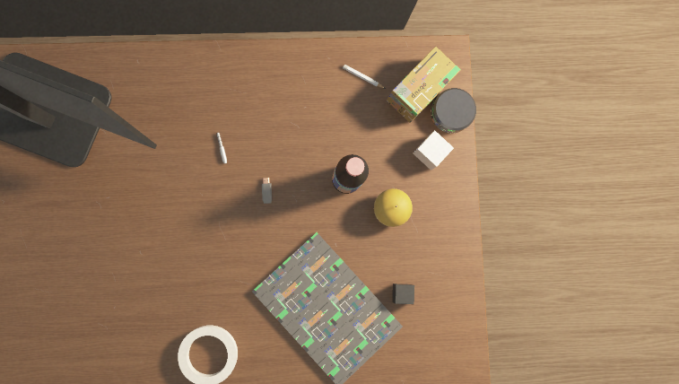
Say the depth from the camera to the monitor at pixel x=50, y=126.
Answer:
1140 mm
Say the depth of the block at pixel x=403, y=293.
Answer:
1135 mm
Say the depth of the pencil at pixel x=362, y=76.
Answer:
1199 mm
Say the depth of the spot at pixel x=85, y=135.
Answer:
1147 mm
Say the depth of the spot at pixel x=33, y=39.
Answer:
1889 mm
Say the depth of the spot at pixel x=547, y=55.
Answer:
2007 mm
